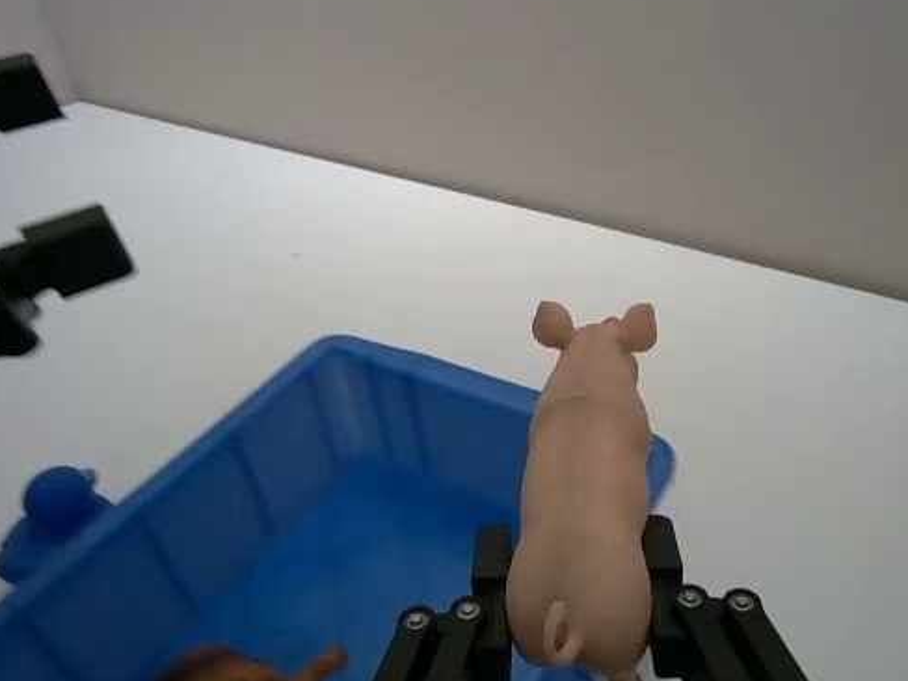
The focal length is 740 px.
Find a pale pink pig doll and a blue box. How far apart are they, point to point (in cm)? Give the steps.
Pale pink pig doll: pixel (579, 588), depth: about 14.5 cm
Blue box: pixel (322, 514), depth: about 35.0 cm
Offset in the image plane: about 11.9 cm
Depth offset = 35.0 - 14.5 = 20.5 cm
Total distance = sqrt(offset in the image plane^2 + depth offset^2) = sqrt(11.9^2 + 20.5^2) = 23.7 cm
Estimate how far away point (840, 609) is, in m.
0.311
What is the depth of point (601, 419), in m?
0.167
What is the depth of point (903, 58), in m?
0.412
